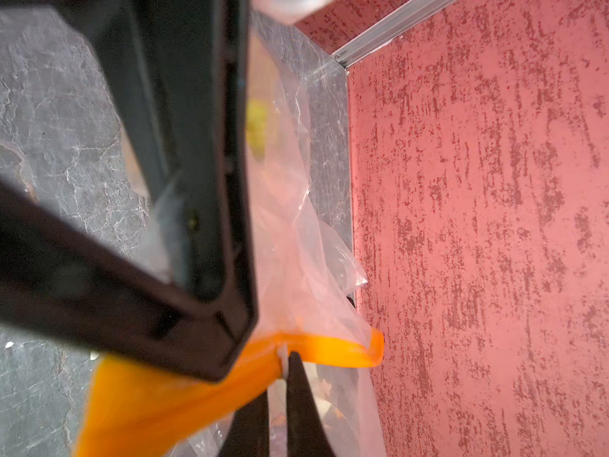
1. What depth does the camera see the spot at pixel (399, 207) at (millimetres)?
564 millimetres
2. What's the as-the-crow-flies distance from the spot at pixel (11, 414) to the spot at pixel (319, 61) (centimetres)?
66.0 centimetres
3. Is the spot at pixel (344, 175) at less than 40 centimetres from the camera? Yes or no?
No
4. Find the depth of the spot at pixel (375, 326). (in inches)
22.9 inches
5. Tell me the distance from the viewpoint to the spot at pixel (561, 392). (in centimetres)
39.8 centimetres
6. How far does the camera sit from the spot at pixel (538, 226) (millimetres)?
423 millimetres
